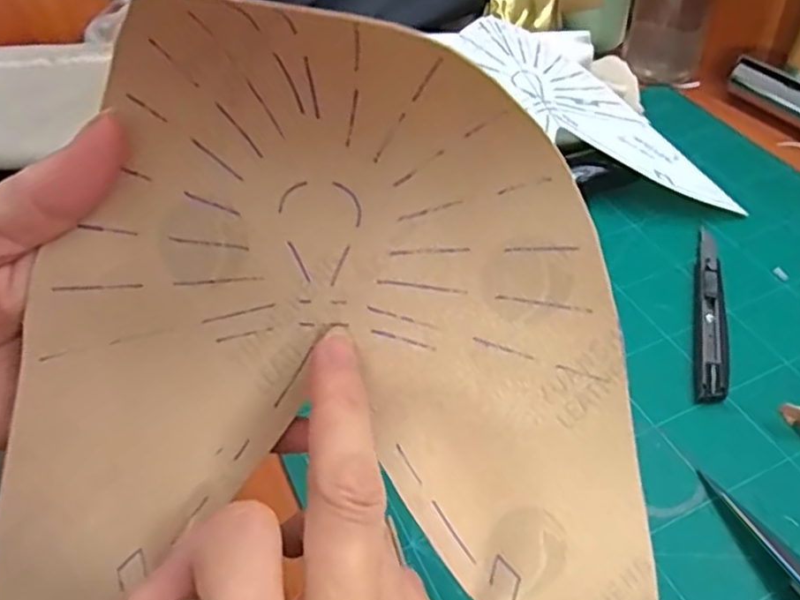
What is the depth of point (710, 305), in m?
0.436
